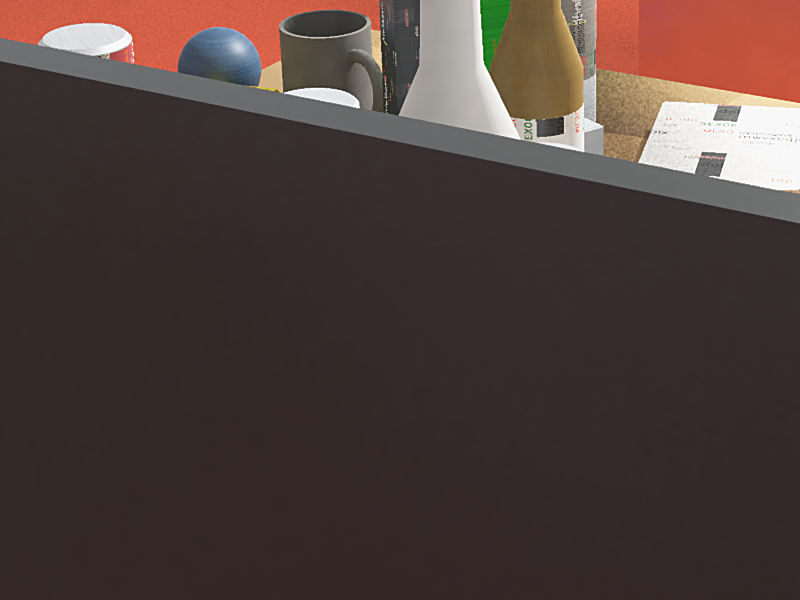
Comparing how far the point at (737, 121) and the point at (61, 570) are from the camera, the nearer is the point at (61, 570).
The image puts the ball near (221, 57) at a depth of 1.67 meters.
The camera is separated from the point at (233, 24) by 3.98 meters.
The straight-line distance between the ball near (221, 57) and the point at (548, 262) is 1.03 meters.
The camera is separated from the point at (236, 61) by 1.67 meters.
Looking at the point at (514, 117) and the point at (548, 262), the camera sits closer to the point at (548, 262).
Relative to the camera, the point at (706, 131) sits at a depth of 1.57 meters.
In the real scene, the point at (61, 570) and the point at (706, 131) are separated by 0.83 meters, point to point.
